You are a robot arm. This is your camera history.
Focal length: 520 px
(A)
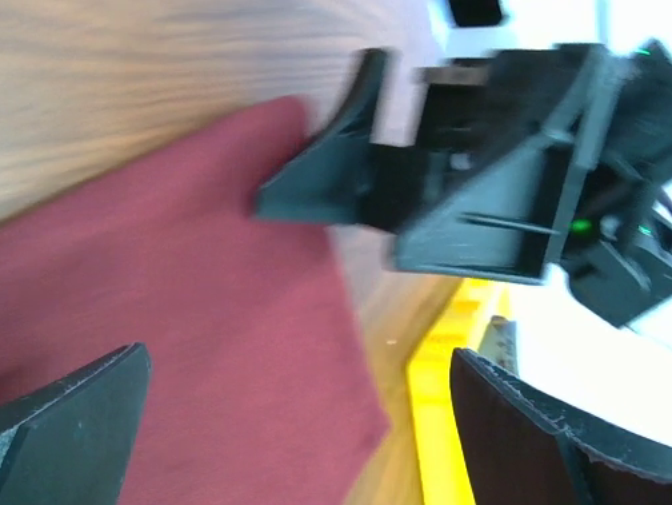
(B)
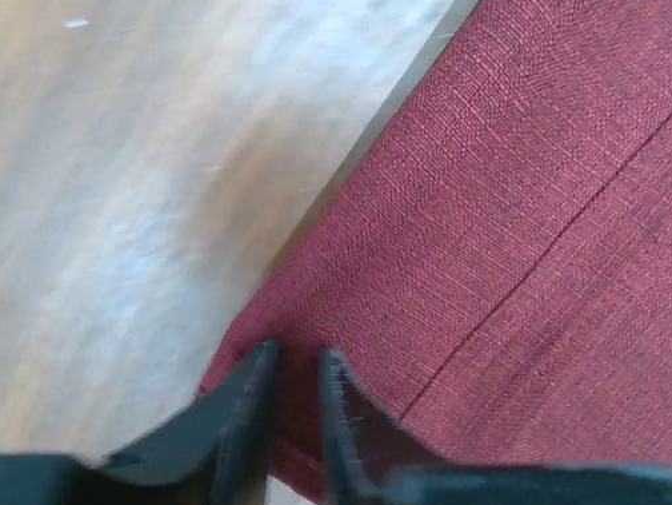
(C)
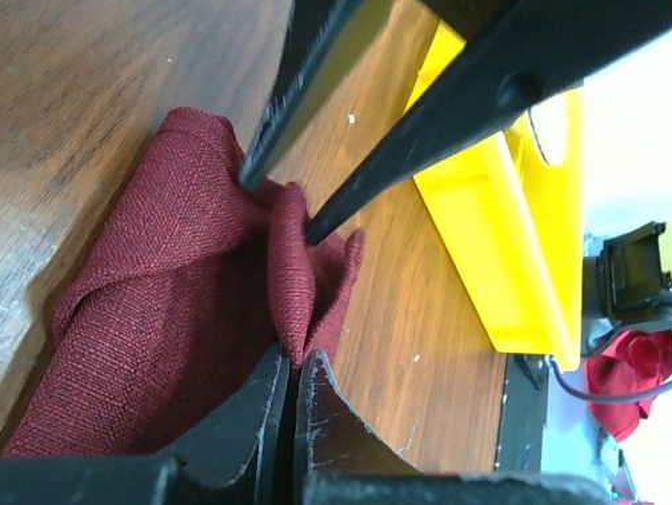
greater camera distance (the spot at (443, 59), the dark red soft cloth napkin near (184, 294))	spot at (443, 59)
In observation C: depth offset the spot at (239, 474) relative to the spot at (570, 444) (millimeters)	-576
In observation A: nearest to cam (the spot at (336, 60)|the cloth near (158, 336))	cloth near (158, 336)
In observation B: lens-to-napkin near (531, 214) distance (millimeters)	144
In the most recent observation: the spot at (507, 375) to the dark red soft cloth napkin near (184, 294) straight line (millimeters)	371
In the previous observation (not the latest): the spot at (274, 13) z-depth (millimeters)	135
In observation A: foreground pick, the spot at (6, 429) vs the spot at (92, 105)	spot at (6, 429)
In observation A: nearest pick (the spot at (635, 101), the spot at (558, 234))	spot at (558, 234)
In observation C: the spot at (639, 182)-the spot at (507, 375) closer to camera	spot at (507, 375)
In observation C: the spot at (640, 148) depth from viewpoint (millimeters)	706
